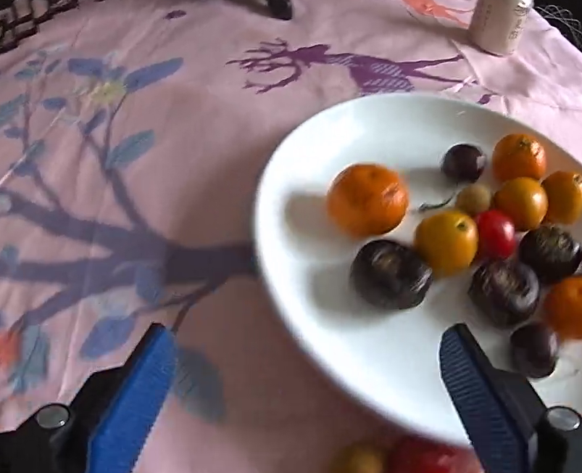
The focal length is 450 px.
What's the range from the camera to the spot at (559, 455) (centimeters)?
About 6.3 centimeters
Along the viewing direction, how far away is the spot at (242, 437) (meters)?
About 0.191 meters
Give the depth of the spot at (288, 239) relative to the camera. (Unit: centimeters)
About 24.1 centimeters
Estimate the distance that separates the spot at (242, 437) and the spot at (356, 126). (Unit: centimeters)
About 21.0 centimeters
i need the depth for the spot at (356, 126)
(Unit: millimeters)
About 297 millimeters
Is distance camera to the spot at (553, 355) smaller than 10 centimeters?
Nope
